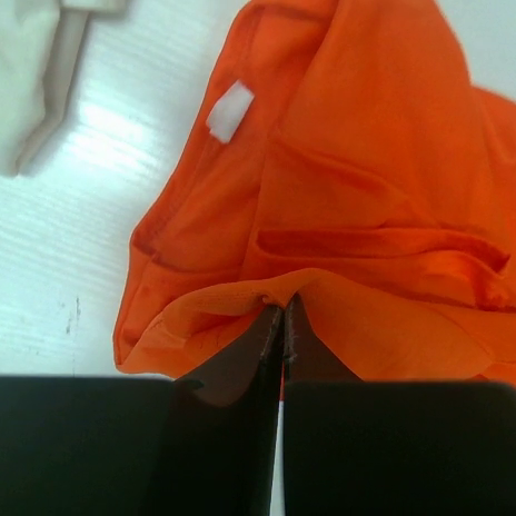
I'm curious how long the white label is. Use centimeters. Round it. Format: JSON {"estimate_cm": 3}
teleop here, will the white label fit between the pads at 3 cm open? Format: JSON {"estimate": true}
